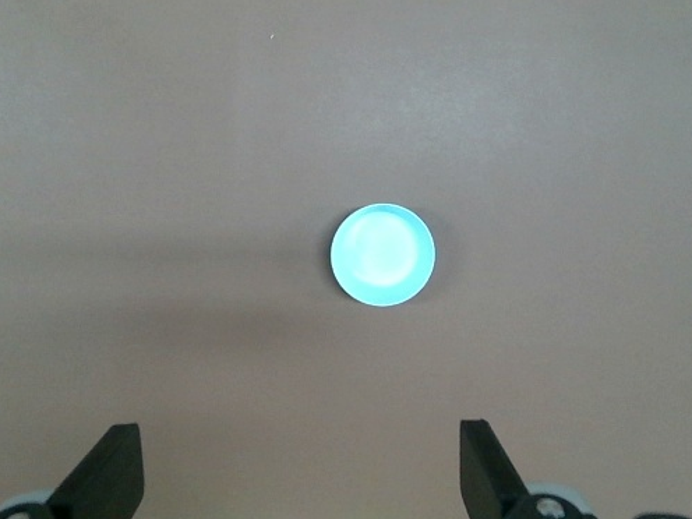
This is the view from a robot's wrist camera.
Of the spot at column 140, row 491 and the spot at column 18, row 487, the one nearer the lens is the spot at column 140, row 491.
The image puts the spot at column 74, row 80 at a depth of 62.7 cm.
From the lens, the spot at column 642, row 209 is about 65.7 cm away.
